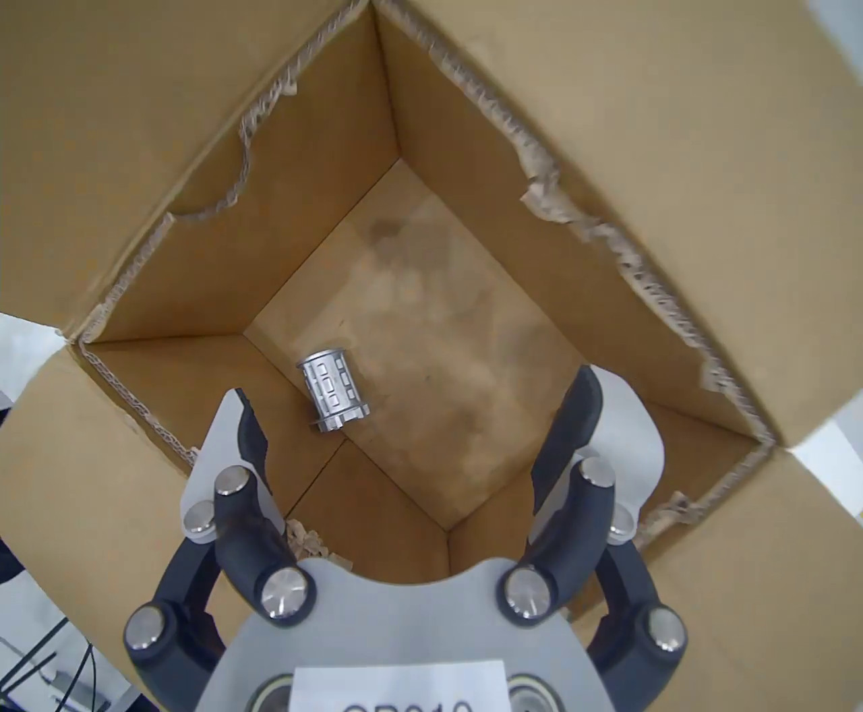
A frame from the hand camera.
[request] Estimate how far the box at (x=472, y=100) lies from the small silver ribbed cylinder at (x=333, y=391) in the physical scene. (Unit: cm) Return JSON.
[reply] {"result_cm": 23.0}
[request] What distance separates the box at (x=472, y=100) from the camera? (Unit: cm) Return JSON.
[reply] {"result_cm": 14.4}
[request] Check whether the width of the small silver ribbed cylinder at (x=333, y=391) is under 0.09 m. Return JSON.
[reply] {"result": true}
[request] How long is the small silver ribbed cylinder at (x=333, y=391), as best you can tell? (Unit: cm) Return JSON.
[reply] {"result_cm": 6.7}
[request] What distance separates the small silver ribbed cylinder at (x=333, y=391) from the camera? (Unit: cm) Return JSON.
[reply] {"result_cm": 28.5}
